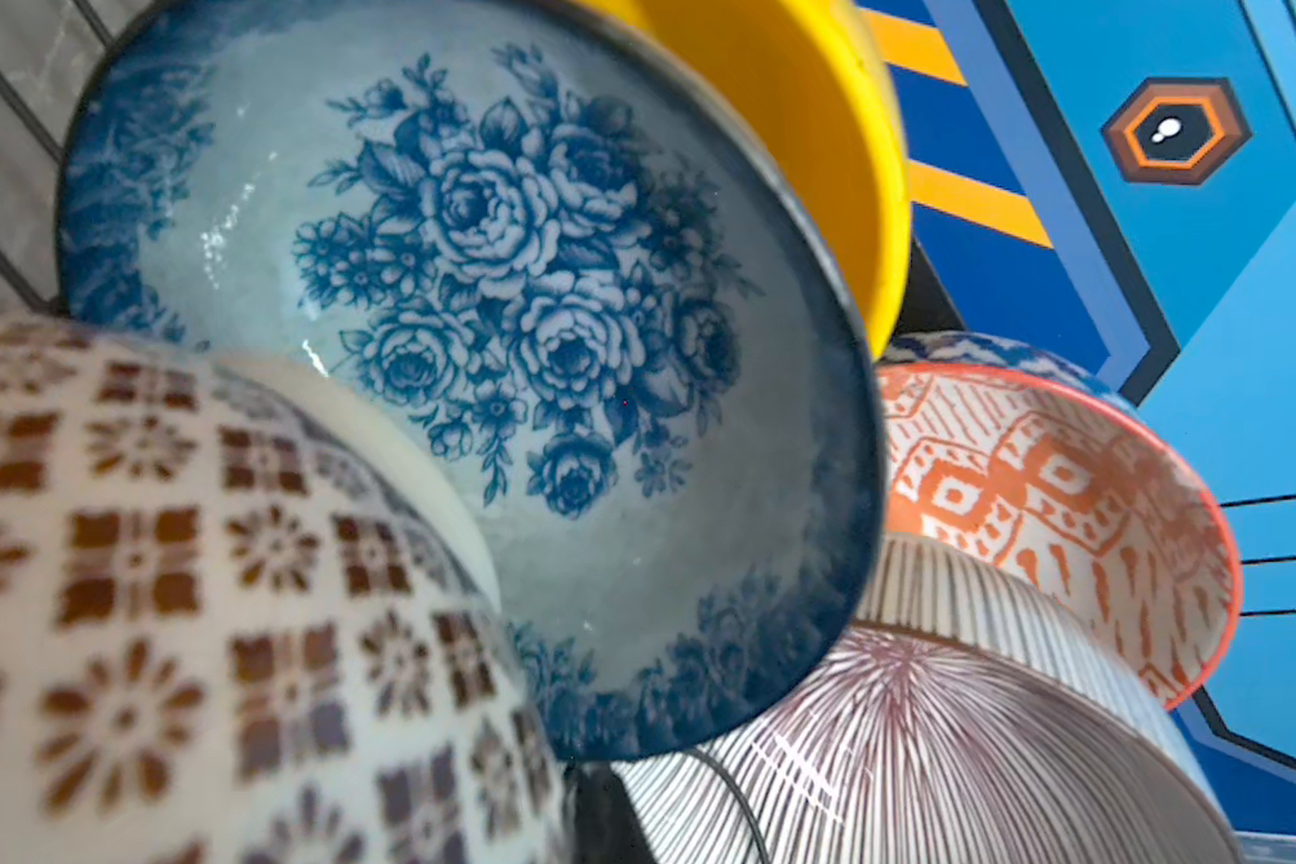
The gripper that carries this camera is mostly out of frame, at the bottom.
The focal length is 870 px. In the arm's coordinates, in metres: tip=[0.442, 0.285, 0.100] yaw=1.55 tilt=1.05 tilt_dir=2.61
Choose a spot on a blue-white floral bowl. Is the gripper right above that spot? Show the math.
Blue-white floral bowl: at (500, 322)
Spot straight below the gripper: (210, 776)
Error right in the picture ≈ 0.023 m
Error up in the picture ≈ 0.070 m
Picture right, in the arm's axes = (cos(yaw), sin(yaw)) = (cos(1.55), sin(1.55)) = (0.021, 1.000)
Picture up, in the arm's axes = (-sin(yaw), cos(yaw)) = (-1.000, 0.021)
Move = error right × picture right + error up × picture up = 0.023 × (0.021, 1.000) + 0.070 × (-1.000, 0.021) = (-0.070, 0.024) m
Target = tip + move = (0.442, 0.285) + (-0.070, 0.024) = (0.372, 0.309) m
Length of the move = √((-0.070)² + 0.024²) = 0.074 m
Lined up (within 0.02 m)? 0.074 ≥ 0.02, so no
